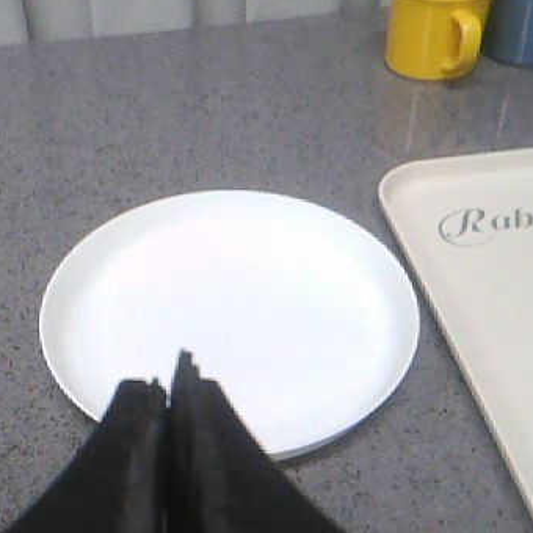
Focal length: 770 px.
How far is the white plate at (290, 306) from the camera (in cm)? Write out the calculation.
Real size: about 18.4 cm
Edges: (52, 278), (412, 354)
Size in pixels = sqrt((412 - 52)^2 + (354 - 278)^2) = 368 px
Distance = focal length * real size / size in pixels = 770 * 18.4 / 368 = 38.5 cm
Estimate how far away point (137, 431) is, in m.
0.101
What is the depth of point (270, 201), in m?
0.449
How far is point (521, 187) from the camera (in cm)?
46.3
